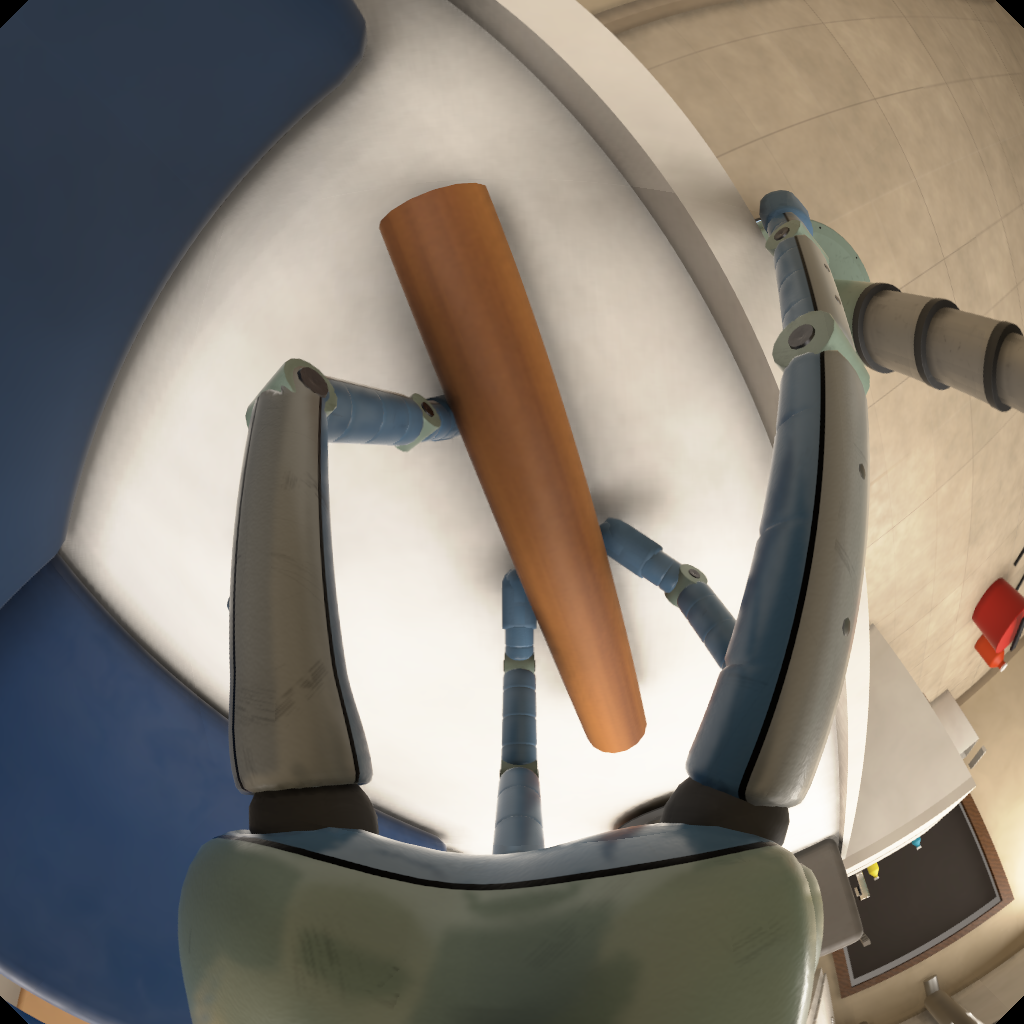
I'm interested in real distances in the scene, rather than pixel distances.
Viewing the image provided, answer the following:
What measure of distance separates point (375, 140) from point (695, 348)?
5.68 inches

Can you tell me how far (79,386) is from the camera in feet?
0.347

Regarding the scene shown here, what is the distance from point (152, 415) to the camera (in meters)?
0.157

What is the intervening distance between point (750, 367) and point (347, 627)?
9.08 inches

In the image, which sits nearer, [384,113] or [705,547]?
[384,113]

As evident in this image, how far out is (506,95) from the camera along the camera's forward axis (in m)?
0.098

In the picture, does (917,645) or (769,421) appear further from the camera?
(917,645)

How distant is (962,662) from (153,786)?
13.980 feet

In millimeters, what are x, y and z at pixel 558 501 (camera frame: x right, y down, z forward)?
(15, -3, 136)

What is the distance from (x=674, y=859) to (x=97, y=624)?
1.274 ft

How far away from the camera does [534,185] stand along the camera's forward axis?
4.60 inches

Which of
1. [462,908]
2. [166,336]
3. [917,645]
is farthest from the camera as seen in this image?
[917,645]

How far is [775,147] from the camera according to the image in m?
0.681

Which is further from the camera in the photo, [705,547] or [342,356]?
[705,547]

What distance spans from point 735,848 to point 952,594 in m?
2.900

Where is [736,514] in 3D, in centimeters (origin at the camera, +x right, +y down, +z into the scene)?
(10.4, 0.1, 17.8)

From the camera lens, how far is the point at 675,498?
0.175 meters

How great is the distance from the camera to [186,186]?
0.253 ft

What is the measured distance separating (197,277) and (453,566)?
17.9 cm

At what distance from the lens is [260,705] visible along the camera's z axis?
0.116ft

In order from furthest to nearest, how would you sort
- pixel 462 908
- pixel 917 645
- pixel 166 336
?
pixel 917 645
pixel 166 336
pixel 462 908

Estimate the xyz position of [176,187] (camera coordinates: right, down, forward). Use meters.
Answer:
(-0.104, -0.101, 0.074)

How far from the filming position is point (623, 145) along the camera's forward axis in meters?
0.094
